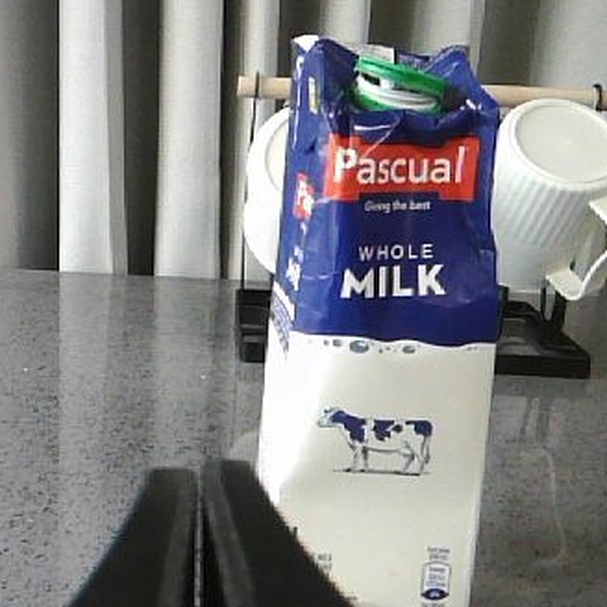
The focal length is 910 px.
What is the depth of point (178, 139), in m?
0.744
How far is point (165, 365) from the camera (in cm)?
57.3
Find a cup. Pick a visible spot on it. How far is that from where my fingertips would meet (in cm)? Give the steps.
Where the fingertips would meet: pixel (212, 560), depth ≈ 11.6 cm
Cup: pixel (561, 161), depth ≈ 52.4 cm
Ahead = object depth − fingertip depth = 52.4 − 11.6 = 40.8 cm
Right of the fingertips ≈ 19.8 cm
Down from the fingertips ≈ -11.3 cm
Total distance = √(ahead² + right² + down²) = √(40.8² + 19.8² + (-11.3)²) = 46.7 cm
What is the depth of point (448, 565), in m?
0.320
